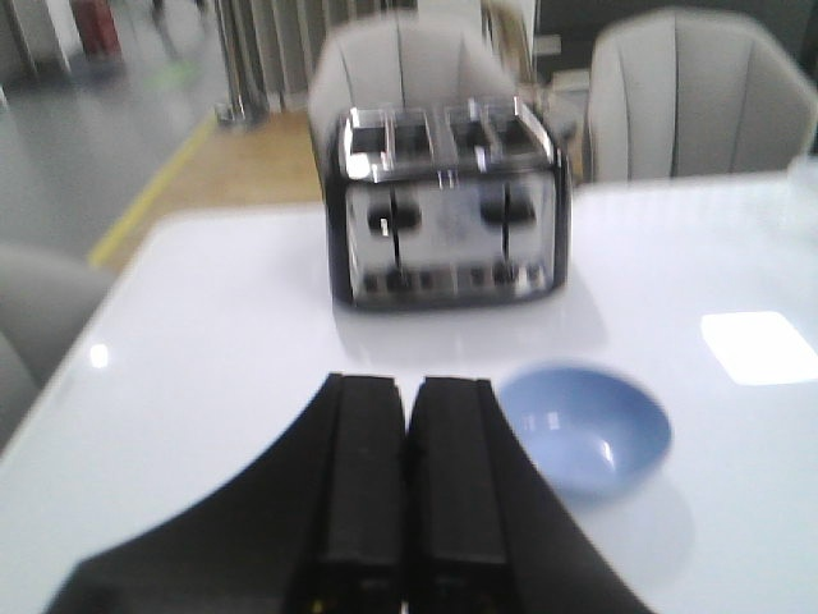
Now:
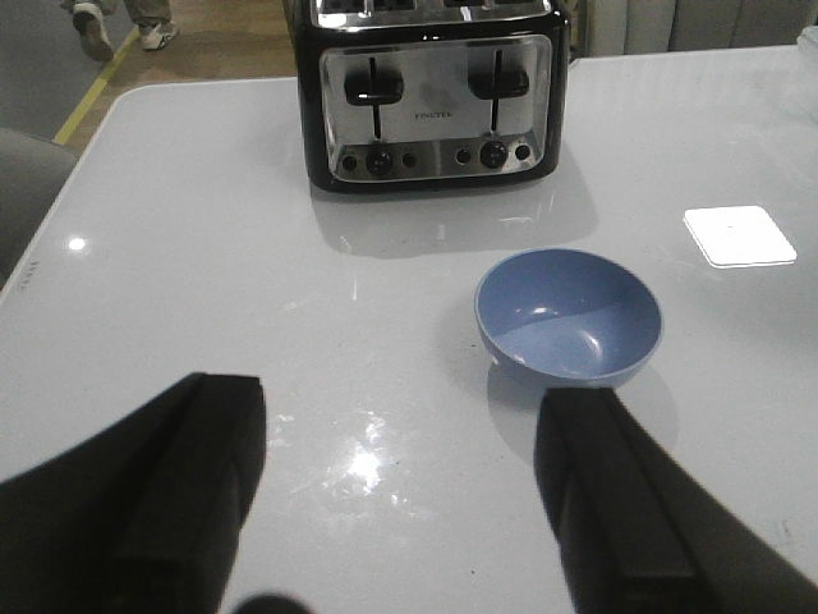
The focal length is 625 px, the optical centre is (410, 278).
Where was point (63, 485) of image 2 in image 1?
on the gripper
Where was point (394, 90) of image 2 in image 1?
[412, 221]
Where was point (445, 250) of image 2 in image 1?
[461, 364]
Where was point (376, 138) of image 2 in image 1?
[396, 263]
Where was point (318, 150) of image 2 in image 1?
[342, 274]
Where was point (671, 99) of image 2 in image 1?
[670, 222]
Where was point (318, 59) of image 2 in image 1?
[344, 194]
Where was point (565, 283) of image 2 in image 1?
[576, 396]
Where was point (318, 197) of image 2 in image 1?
[340, 315]
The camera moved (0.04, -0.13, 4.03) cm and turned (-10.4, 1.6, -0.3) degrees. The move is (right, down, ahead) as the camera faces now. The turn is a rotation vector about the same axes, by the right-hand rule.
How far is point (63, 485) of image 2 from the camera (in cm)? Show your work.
In image 1: it moves with the camera, so can't triangulate
Depth ≈ 7.6 cm
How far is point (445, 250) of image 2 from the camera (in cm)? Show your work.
In image 1: (461, 364)
Lens distortion: small
Corrected for the turn = (461, 364) rotated by (10.4, -1.6, 0.3) degrees = (443, 250)
Parallax in x = 443 - 445 = -2 px, too small to triangulate
Depth ≈ 60.4 cm
